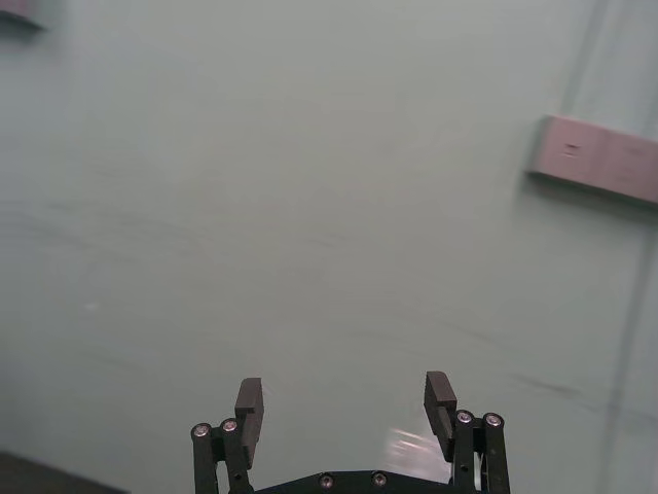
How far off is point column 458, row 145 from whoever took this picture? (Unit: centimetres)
~60.0 cm.

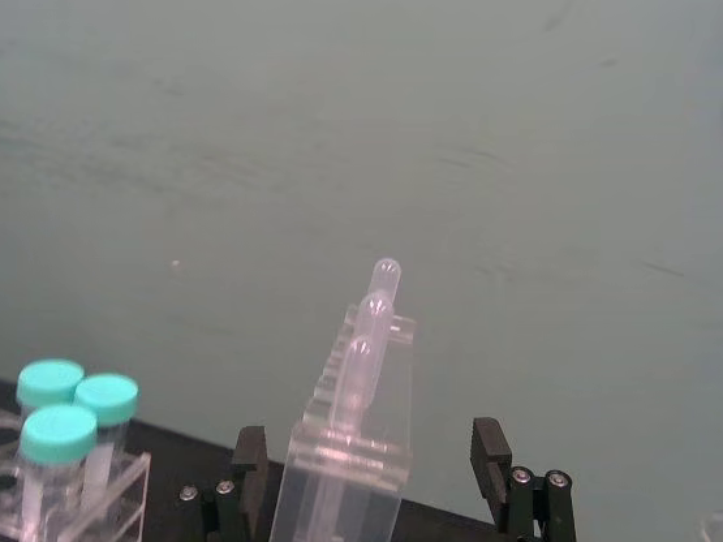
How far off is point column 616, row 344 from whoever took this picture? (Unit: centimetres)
~67.1 cm.

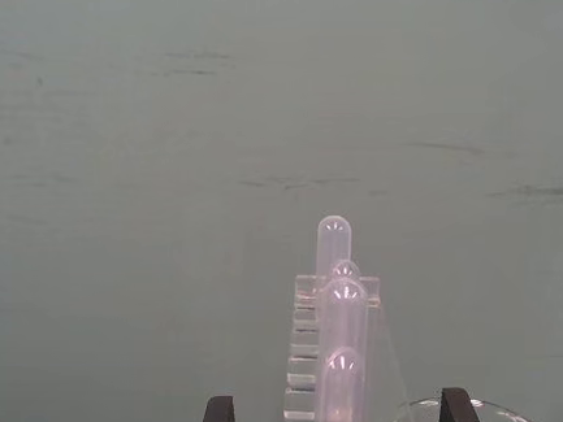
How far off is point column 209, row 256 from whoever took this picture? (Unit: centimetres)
~64.5 cm.

